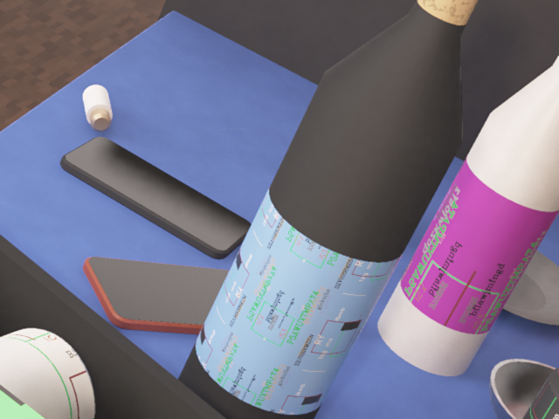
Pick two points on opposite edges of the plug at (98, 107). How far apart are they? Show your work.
Physical size: about 2.0 cm
Edges: (86, 110), (110, 106)
Size in pixels = sqrt((110 - 86)^2 + (110 - 106)^2) = 24 px
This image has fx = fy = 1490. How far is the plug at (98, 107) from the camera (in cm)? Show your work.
Distance from the camera = focal length * physical size / size in pixels = 1490 * 2.0 / 24 = 124.2 cm
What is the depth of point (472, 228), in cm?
104.9
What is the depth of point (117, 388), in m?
0.83
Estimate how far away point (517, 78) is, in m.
1.44
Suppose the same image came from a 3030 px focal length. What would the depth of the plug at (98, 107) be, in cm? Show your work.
Distance from the camera = focal length * physical size / size in pixels = 3030 * 2.0 / 24 = 252.5 cm
